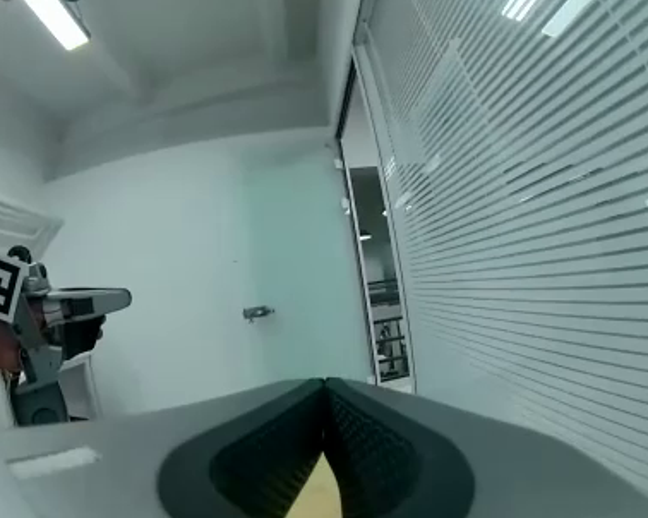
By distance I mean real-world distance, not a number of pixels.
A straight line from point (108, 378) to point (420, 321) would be 2.499 m long.
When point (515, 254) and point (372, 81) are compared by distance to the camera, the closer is point (515, 254).
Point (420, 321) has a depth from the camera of 0.882 m.
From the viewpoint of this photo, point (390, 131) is 0.931 m away.
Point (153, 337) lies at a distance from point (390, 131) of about 2.142 m.
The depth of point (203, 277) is 1.847 m.
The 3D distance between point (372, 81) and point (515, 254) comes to 0.963 m.
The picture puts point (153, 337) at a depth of 1.797 m.
